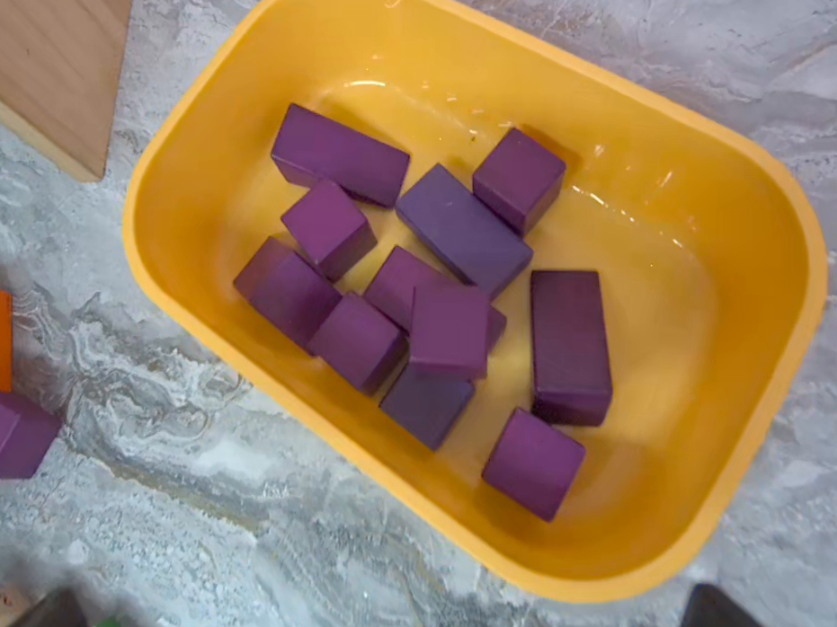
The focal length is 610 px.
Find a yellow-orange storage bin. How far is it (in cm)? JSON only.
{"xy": [680, 211], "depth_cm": 25.7}
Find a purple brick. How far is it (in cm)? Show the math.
Location: (452, 223)
Endpoints: (412, 186), (512, 280)
Span in pixels = √((512 - 412)² + (280 - 186)²) = 137 px
Real span ≈ 6.1 cm
Distance = focal length × real span / span in pixels = 610 × 6.1 / 137 = 27.2 cm
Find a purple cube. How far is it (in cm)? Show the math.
Location: (320, 147)
Endpoints: (277, 135), (400, 189)
Span in pixels = √((400 - 277)² + (189 - 135)²) = 134 px
Real span ≈ 6.4 cm
Distance = focal length × real span / span in pixels = 610 × 6.4 / 134 = 29.1 cm
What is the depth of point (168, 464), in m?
0.28
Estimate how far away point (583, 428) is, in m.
0.26
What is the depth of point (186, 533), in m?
0.27
